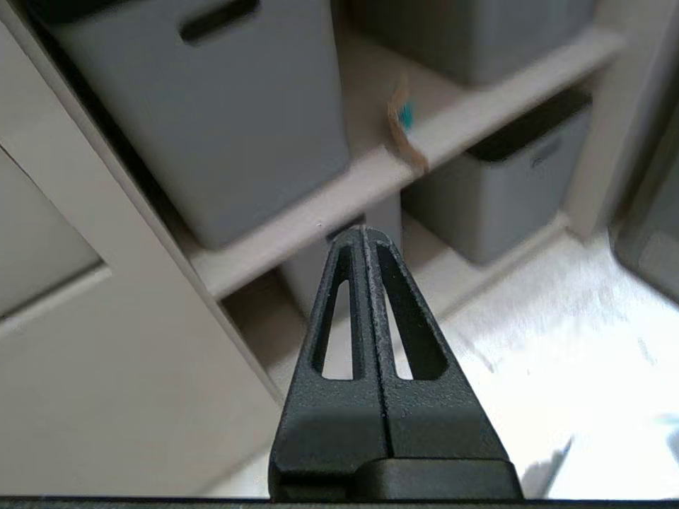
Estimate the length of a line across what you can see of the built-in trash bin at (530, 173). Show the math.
Physical size: about 33.6 cm
Opposite edges: (434, 233), (583, 141)
Size in pixels = sqrt((583 - 434)^2 + (233 - 141)^2) = 175 px
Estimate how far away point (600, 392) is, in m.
0.828
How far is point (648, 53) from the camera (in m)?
0.682
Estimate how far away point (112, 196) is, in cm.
40.5
